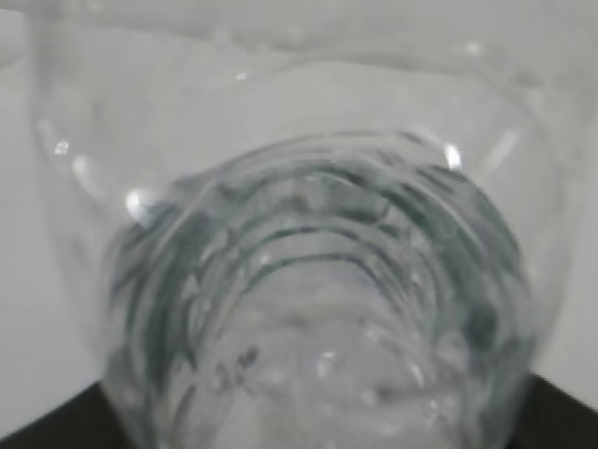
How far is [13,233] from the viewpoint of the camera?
0.31 meters

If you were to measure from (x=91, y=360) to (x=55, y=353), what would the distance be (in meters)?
0.02

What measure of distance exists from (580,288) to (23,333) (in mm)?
265

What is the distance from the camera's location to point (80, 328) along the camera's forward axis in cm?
25.0

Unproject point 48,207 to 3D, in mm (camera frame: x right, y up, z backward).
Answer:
(-152, 11, -322)

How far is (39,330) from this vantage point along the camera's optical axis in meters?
0.25

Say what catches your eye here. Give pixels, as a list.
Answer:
- bottle [315, 280]
- clear water [315, 384]

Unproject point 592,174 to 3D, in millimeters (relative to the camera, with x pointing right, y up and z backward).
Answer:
(186, 32, -325)

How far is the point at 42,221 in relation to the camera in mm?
312

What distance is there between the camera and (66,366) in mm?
235

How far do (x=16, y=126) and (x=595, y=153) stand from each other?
16.47 inches

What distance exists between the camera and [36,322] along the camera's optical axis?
0.836ft

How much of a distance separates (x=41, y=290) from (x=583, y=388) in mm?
254

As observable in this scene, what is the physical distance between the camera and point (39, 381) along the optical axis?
0.23 m

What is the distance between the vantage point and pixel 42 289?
271 mm
